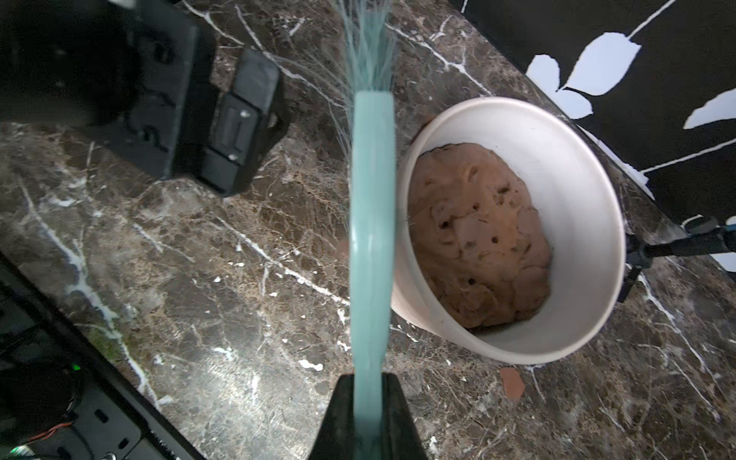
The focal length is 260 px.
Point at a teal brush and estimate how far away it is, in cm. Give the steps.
Position in the image: (377, 238)
Edge pixels: (349, 229), (395, 227)
Apparent size = sqrt((395 - 349)**2 + (229 - 227)**2) = 46 px
True size ~ 1.1 cm
Depth = focal length * true size / apparent size = 260 * 1.1 / 46 = 6.2 cm
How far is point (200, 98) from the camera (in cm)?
11.3
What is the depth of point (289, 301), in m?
0.33
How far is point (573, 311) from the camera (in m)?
0.22
